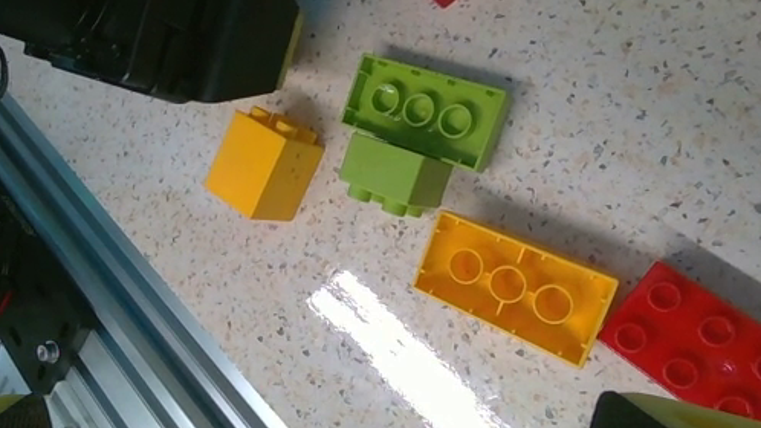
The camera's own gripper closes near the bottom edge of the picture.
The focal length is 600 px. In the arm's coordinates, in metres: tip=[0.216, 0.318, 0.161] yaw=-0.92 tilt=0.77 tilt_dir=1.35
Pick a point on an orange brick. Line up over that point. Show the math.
Orange brick: at (515, 288)
Going straight down, the gripper lands at: (521, 335)
Offset right in the picture ≈ -0.001 m
Offset up in the picture ≈ 0.016 m
Picture right, in the arm's axes = (cos(yaw), sin(yaw)) = (cos(-0.92), sin(-0.92)) = (0.606, -0.796)
Picture up, in the arm's axes = (-sin(yaw), cos(yaw)) = (0.796, 0.606)
Move = offset right × picture right + offset up × picture up = -0.001 × (0.606, -0.796) + 0.016 × (0.796, 0.606) = (0.012, 0.010) m
Goal = tip + move = (0.216, 0.318) + (0.012, 0.010) = (0.228, 0.328) m
Length of the move = √(0.012² + 0.010²) = 0.016 m
Already lined up (within 0.02 m)? 0.016 < 0.02, so yes
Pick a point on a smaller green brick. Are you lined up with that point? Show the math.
Smaller green brick: at (393, 173)
Going straight down, the gripper lands at: (521, 335)
Offset right in the picture ≈ -0.041 m
Offset up in the picture ≈ 0.057 m
Picture right, in the arm's axes = (cos(yaw), sin(yaw)) = (cos(-0.92), sin(-0.92)) = (0.606, -0.796)
Picture up, in the arm's axes = (-sin(yaw), cos(yaw)) = (0.796, 0.606)
Move = offset right × picture right + offset up × picture up = -0.041 × (0.606, -0.796) + 0.057 × (0.796, 0.606) = (0.021, 0.067) m
Goal = tip + move = (0.216, 0.318) + (0.021, 0.067) = (0.237, 0.385) m
Length of the move = √(0.021² + 0.067²) = 0.070 m
Lined up (within 0.02 m)? 0.070 ≥ 0.02, so no
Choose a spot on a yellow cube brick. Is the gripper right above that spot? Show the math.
Yellow cube brick: at (263, 162)
Going straight down, the gripper lands at: (521, 335)
Offset right in the picture ≈ -0.100 m
Offset up in the picture ≈ 0.067 m
Picture right, in the arm's axes = (cos(yaw), sin(yaw)) = (cos(-0.92), sin(-0.92)) = (0.606, -0.796)
Picture up, in the arm's axes = (-sin(yaw), cos(yaw)) = (0.796, 0.606)
Move = offset right × picture right + offset up × picture up = -0.100 × (0.606, -0.796) + 0.067 × (0.796, 0.606) = (-0.007, 0.120) m
Goal = tip + move = (0.216, 0.318) + (-0.007, 0.120) = (0.209, 0.438) m
Length of the move = √((-0.007)² + 0.120²) = 0.120 m
Lined up (within 0.02 m)? 0.120 ≥ 0.02, so no
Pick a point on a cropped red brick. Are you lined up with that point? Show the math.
Cropped red brick: at (706, 341)
Going straight down, the gripper lands at: (521, 335)
Offset right in the picture ≈ 0.053 m
Offset up in the picture ≈ 0.001 m
Picture right, in the arm's axes = (cos(yaw), sin(yaw)) = (cos(-0.92), sin(-0.92)) = (0.606, -0.796)
Picture up, in the arm's axes = (-sin(yaw), cos(yaw)) = (0.796, 0.606)
Move = offset right × picture right + offset up × picture up = 0.053 × (0.606, -0.796) + 0.001 × (0.796, 0.606) = (0.033, -0.042) m
Goal = tip + move = (0.216, 0.318) + (0.033, -0.042) = (0.249, 0.276) m
Length of the move = √(0.033² + (-0.042)²) = 0.053 m
Lined up (within 0.02 m)? 0.053 ≥ 0.02, so no
